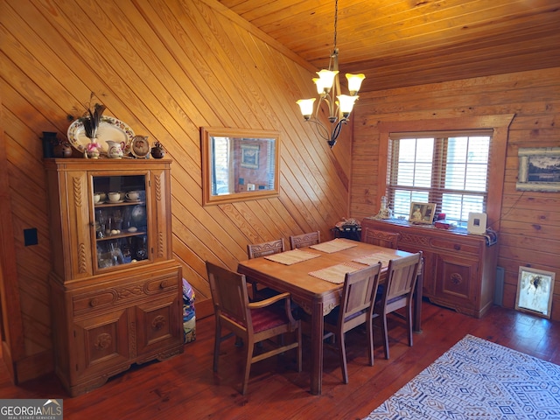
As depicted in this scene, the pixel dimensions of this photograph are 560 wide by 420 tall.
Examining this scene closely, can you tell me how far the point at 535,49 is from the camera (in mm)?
3277

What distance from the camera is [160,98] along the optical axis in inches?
129

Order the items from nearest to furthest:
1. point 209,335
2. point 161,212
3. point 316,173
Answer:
point 161,212 → point 209,335 → point 316,173

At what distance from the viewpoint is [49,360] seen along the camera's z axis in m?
2.83

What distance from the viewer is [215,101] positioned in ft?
12.1

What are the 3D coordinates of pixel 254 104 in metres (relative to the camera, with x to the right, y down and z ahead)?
(-0.28, -1.16, 4.05)

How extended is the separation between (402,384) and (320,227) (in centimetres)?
257

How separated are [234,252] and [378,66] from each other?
2639 mm

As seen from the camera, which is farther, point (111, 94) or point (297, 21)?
point (297, 21)

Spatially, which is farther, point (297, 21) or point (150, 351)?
point (297, 21)

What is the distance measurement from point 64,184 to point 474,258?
3.76 meters

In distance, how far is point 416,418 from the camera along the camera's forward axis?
2.37 metres

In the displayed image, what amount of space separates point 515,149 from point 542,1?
1.64 metres

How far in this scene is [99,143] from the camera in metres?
2.71

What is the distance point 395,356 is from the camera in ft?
10.2

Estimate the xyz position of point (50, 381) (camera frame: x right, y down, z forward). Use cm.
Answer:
(-170, 127, 274)

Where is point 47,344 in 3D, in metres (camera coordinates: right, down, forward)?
(-1.78, 1.03, 2.83)

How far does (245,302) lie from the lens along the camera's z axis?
8.10 feet

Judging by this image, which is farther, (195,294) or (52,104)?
(195,294)

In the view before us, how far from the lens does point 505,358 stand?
121 inches

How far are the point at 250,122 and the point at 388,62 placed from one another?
163 centimetres

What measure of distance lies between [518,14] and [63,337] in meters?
4.10

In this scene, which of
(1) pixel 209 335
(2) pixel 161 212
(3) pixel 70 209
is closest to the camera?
(3) pixel 70 209
